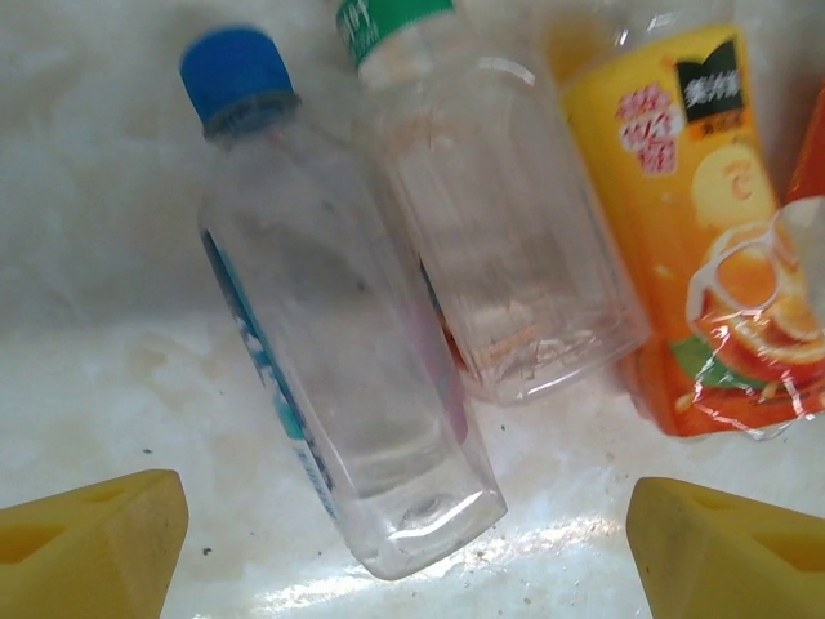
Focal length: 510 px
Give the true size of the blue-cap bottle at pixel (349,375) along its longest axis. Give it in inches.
6.5 inches

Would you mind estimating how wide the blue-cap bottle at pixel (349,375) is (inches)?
2.2 inches

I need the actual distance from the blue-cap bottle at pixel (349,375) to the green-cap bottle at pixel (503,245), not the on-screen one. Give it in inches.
2.3 inches

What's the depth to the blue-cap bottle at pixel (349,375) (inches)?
5.5 inches

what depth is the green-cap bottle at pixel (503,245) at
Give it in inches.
5.9 inches

